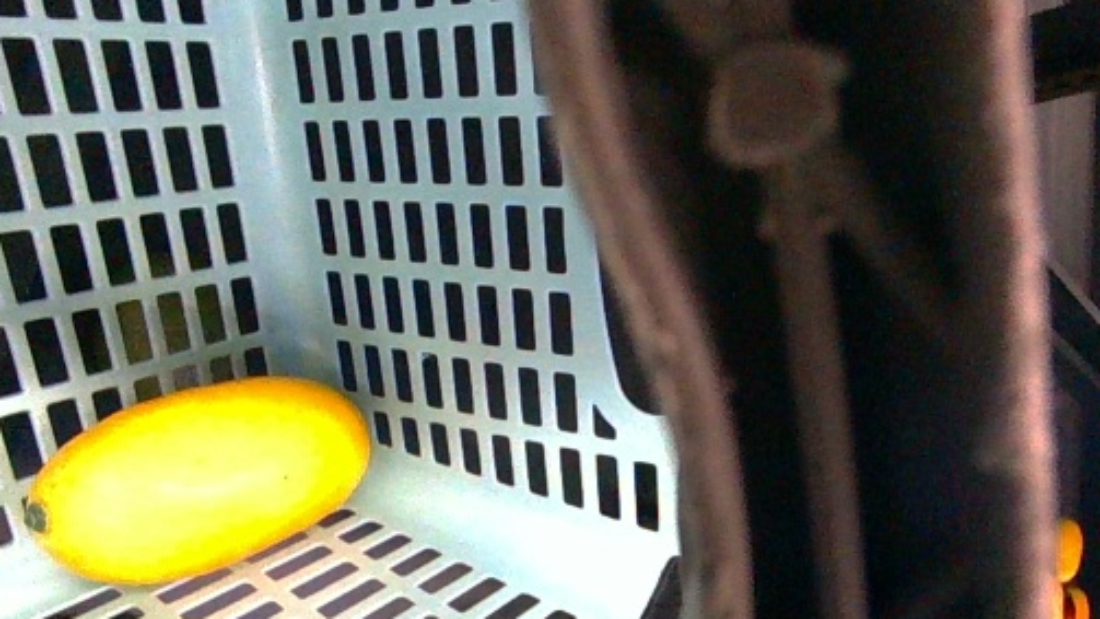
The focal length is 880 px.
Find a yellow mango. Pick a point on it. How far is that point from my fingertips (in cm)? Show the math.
Where the fingertips would meet: at (722, 586), depth ≈ 10.2 cm
Yellow mango: at (197, 477), depth ≈ 27.8 cm
Forward = object depth − fingertip depth = 27.8 − 10.2 = 17.6 cm
Right of the fingertips ≈ -15.2 cm
Down from the fingertips ≈ 0.3 cm
Distance = √(forward² + right² + down²) = √(17.6² + (-15.2)² + 0.3²) = 23.3 cm
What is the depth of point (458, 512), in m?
0.31
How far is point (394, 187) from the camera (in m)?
0.29
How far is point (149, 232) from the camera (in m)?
0.28
